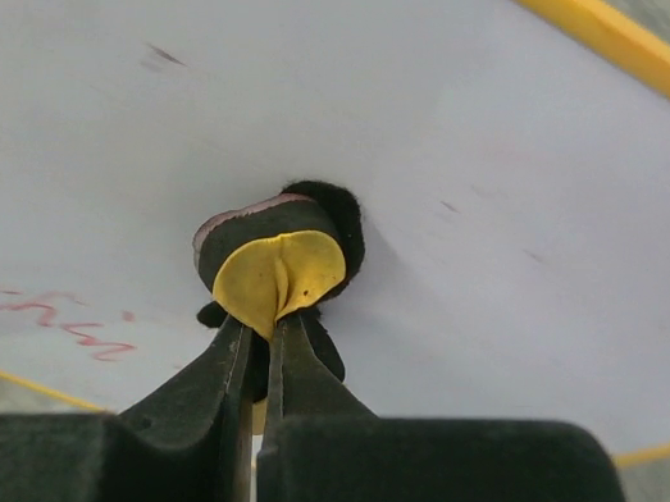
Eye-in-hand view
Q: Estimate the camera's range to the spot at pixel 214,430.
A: 6.8 cm.
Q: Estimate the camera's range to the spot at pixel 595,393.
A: 18.7 cm.
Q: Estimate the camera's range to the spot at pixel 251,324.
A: 12.3 cm.
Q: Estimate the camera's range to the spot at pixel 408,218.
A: 14.6 cm.
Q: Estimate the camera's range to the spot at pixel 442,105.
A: 12.2 cm.
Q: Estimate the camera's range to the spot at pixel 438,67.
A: 11.6 cm.
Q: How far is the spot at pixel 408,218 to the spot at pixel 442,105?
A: 3.3 cm.
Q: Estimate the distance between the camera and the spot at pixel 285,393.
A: 8.6 cm.
